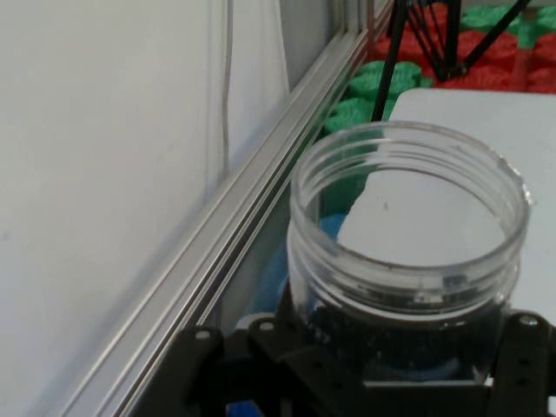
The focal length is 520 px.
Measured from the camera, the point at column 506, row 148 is 26.4 inches away.
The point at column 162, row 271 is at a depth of 23.1 inches.
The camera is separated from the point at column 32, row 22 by 17.1 inches.
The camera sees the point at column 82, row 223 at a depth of 20.4 inches.
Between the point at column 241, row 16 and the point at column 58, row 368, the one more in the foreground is the point at column 58, row 368.
